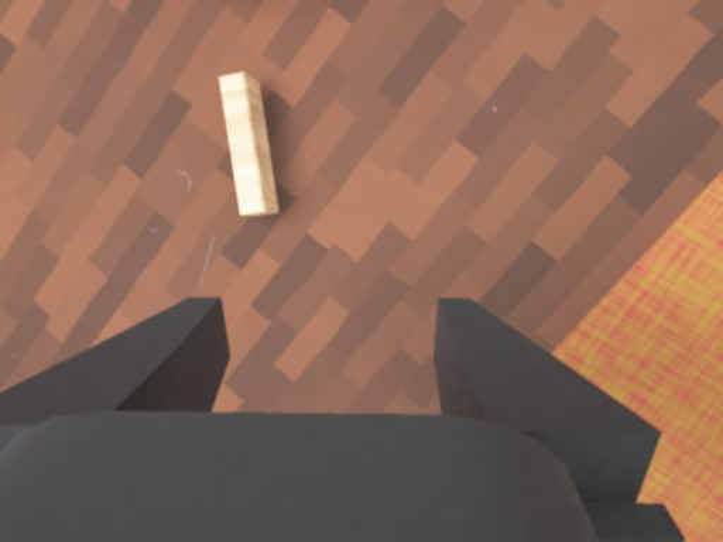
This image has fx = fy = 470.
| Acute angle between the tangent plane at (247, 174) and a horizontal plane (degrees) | 0 |
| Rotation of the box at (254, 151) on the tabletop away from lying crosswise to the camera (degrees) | 82 |
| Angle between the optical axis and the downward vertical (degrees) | 11 |
